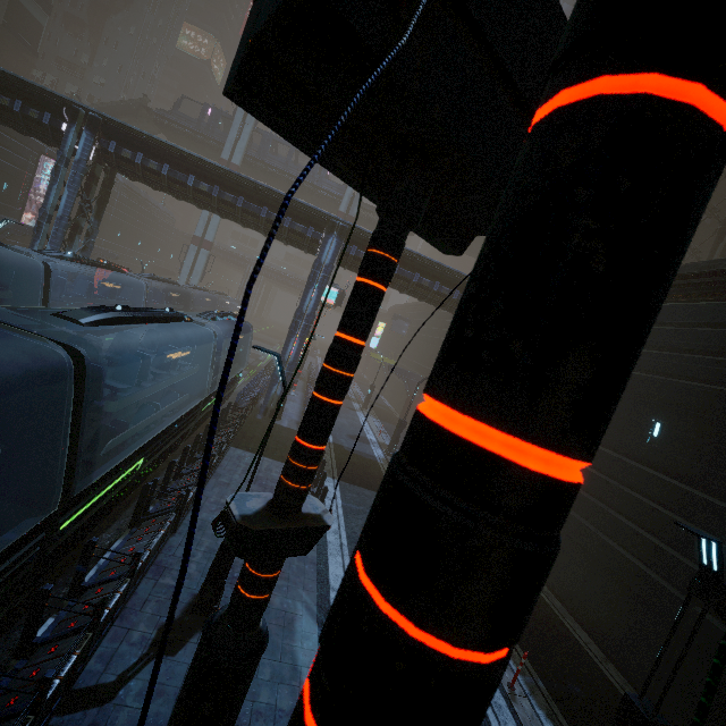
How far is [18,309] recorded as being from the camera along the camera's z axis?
1358cm

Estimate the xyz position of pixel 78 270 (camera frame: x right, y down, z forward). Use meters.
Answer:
(-16.79, -5.46, 21.45)

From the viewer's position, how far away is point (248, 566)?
9.75 feet

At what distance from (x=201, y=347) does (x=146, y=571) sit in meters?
7.89

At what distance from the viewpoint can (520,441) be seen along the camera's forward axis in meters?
0.45

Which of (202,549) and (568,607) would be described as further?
(568,607)

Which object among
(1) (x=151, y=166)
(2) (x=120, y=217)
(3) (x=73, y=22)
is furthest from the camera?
(3) (x=73, y=22)

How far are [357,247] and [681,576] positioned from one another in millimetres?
19251

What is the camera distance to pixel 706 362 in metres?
11.7

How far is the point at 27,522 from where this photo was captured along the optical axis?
5.56m

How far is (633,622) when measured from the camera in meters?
11.2

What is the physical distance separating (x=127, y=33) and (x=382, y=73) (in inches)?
3264

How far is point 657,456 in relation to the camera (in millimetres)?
12273

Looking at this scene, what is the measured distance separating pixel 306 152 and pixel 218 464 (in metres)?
13.0

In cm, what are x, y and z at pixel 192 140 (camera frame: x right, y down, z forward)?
(-1953, -2550, 4153)

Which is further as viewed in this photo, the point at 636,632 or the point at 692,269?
the point at 692,269

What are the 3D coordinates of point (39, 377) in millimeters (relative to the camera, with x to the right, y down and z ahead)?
(-5008, 219, 5613)

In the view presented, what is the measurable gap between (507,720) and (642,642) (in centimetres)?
594

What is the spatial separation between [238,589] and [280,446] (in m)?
15.5

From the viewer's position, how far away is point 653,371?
43.6ft

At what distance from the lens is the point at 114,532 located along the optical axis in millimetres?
9672

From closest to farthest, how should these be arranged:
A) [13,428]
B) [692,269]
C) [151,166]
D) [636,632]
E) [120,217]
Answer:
[13,428]
[636,632]
[692,269]
[151,166]
[120,217]

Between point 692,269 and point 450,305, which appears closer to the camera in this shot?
point 692,269
